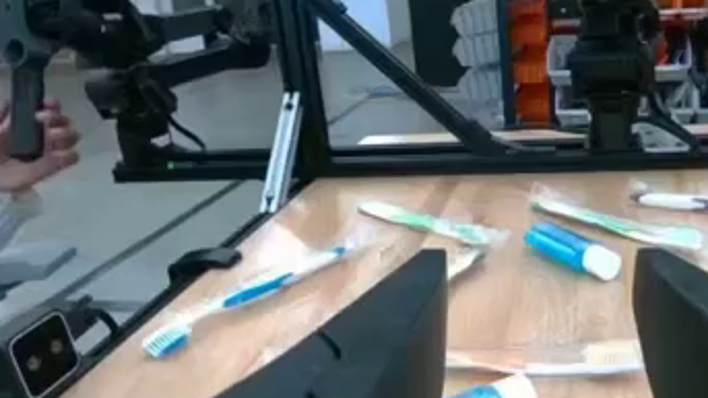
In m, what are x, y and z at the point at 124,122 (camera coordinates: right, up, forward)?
(-0.272, 0.095, 0.867)

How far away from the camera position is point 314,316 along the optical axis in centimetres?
50.9

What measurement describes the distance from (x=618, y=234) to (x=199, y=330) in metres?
0.347

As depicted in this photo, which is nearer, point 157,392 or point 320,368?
point 320,368

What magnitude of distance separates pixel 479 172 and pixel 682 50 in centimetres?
169.0

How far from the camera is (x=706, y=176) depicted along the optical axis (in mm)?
646

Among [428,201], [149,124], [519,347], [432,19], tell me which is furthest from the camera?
[432,19]

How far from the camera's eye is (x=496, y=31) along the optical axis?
263.5 cm

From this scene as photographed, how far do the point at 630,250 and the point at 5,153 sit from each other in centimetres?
52.6

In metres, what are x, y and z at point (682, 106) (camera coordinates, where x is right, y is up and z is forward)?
(1.104, 0.311, 2.084)

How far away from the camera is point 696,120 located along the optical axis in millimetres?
2045

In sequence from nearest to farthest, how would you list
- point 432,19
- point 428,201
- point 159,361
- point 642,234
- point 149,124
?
point 159,361, point 642,234, point 428,201, point 149,124, point 432,19

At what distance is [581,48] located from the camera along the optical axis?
66.6 centimetres

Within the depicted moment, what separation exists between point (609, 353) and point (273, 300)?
0.266 metres

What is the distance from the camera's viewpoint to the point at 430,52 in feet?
12.200

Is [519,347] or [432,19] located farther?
[432,19]

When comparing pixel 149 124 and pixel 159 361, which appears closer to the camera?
pixel 159 361

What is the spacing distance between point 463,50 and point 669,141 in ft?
7.093

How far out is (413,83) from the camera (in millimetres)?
753

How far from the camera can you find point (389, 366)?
6.8 cm

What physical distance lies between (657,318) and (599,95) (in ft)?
2.145

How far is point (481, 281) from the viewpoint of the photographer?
517mm

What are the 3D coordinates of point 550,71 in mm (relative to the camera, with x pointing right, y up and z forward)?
(747, 488, 2438)
